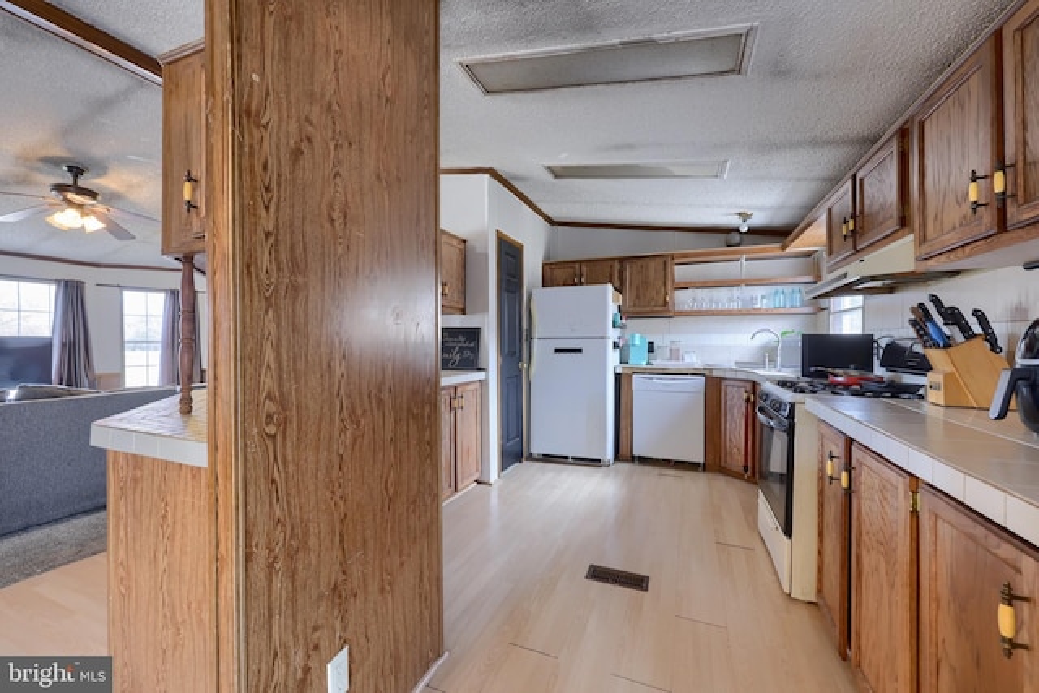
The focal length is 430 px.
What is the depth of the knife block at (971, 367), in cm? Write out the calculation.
Opposite edges: (930, 366), (1009, 366)
True size ~ 28.0 cm
Size in pixels = 1009 - 930 = 79 px
Depth = focal length * true size / size in pixels = 430 * 28.0 / 79 = 152.4 cm
